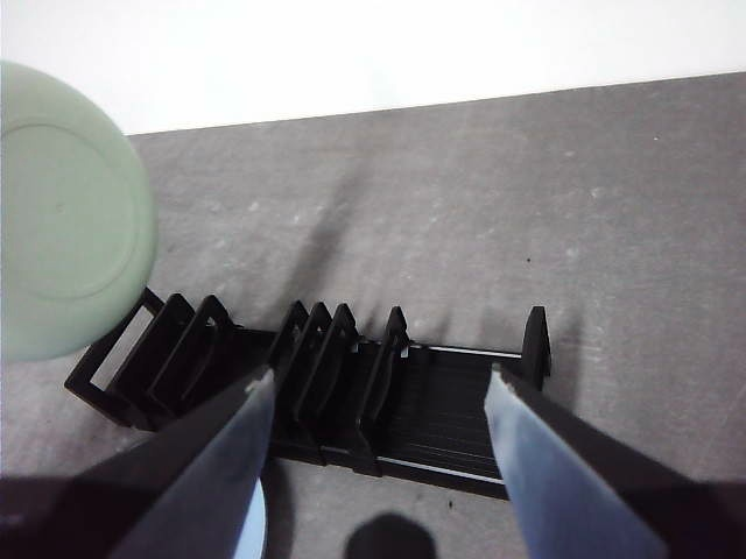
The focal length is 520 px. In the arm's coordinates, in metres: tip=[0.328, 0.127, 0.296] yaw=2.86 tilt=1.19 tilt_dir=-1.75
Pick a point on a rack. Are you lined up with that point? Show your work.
Rack: pixel (339, 377)
Spot straight below the gripper: below the image
Gap right in the image ≈ -0.101 m
Gap up in the image ≈ 0.190 m
Image right, in the arm's axes = (cos(yaw), sin(yaw)) = (cos(2.86), sin(2.86)) = (-0.961, 0.278)
Image up, in the arm's axes = (-sin(yaw), cos(yaw)) = (-0.278, -0.961)
Move = gap right × image right + gap up × image up = -0.101 × (-0.961, 0.278) + 0.190 × (-0.278, -0.961) = (0.044, -0.211) m
Goal = tip + move = (0.328, 0.127) + (0.044, -0.211) = (0.372, -0.084) m
Distance to move = √(0.044² + (-0.211)²) = 0.216 m
Lined up (within 0.02 m)? 0.216 ≥ 0.02, so no
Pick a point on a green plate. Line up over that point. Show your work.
Green plate: pixel (64, 210)
Spot straight below the gripper: below the image
Gap right in the image ≈ -0.227 m
Gap up in the image ≈ 0.203 m
Image right, in the arm's axes = (cos(yaw), sin(yaw)) = (cos(2.86), sin(2.86)) = (-0.961, 0.278)
Image up, in the arm's axes = (-sin(yaw), cos(yaw)) = (-0.278, -0.961)
Move = gap right × image right + gap up × image up = -0.227 × (-0.961, 0.278) + 0.203 × (-0.278, -0.961) = (0.162, -0.258) m
Goal = tip + move = (0.328, 0.127) + (0.162, -0.258) = (0.490, -0.131) m
Distance to move = √(0.162² + (-0.258)²) = 0.305 m
Already lined up (within 0.02 m)? 0.305 ≥ 0.02, so no
